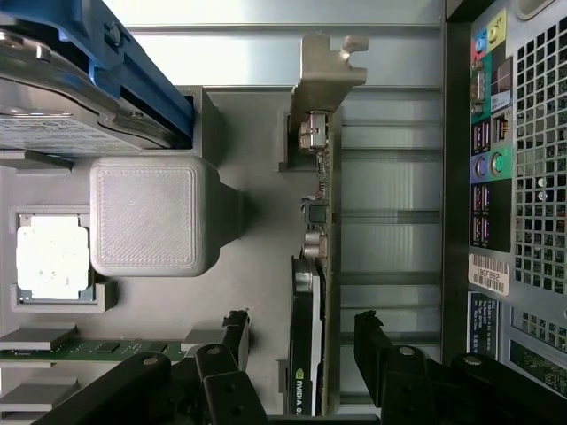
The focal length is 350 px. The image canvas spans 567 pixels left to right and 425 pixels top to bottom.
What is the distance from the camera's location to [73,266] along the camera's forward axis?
209 mm

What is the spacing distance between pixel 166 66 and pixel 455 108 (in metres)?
0.183

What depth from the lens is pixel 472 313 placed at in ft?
0.682

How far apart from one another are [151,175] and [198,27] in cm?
18.5

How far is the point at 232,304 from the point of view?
0.227 meters

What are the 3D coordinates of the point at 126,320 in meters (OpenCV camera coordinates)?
(-0.102, 0.068, 0.227)

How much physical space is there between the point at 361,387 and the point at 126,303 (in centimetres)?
16.6

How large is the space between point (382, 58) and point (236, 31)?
3.79 inches

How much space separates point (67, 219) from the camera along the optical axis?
21.0cm

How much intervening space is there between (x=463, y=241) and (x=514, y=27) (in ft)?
0.375

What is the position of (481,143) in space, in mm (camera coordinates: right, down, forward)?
(112, -41, 195)

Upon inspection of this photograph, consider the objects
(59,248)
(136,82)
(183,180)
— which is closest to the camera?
(183,180)

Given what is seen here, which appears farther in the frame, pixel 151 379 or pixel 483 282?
pixel 483 282

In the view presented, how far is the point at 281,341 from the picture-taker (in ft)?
0.747

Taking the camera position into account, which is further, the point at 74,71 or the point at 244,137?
the point at 244,137

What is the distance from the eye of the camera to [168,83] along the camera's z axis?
0.145 meters

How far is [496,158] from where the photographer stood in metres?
0.182

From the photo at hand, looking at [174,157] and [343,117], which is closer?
[174,157]

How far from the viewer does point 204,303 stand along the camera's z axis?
0.745 feet

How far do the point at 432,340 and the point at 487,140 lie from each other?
0.131 metres

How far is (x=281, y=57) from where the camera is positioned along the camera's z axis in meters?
0.225

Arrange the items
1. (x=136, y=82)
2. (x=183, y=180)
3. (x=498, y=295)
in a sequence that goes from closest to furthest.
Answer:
(x=183, y=180) → (x=136, y=82) → (x=498, y=295)

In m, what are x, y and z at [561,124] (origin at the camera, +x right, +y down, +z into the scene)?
(0.113, -0.037, 0.140)
